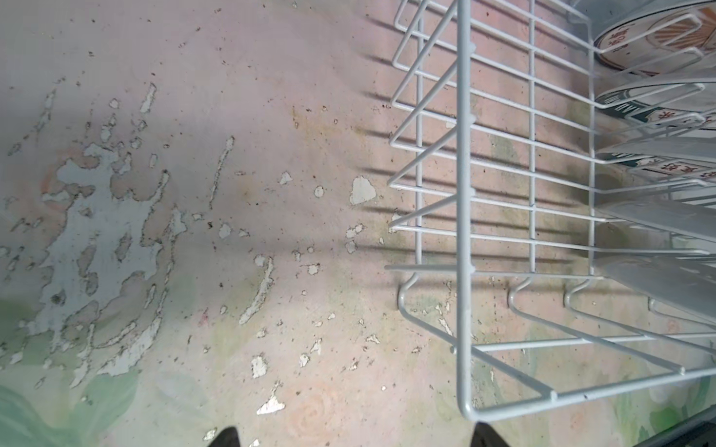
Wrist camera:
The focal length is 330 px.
Query: nearer the camera? the orange sunburst at pixel <709, 30> or the point at <169, 316>
Result: The point at <169, 316>.
Query: From this vantage point, how far off is the point at <554, 272>?
Result: 12.3 in.
Query: Give me the depth of the point at <513, 171>.
Result: 11.8 in.
Query: As seen in the photo, which lies farther from the camera: the point at <288, 236> or the point at <189, 301>?
Result: The point at <288, 236>.
Query: Which is the closer of the two, the point at <246, 206> or the point at <586, 169>?
Result: The point at <246, 206>.
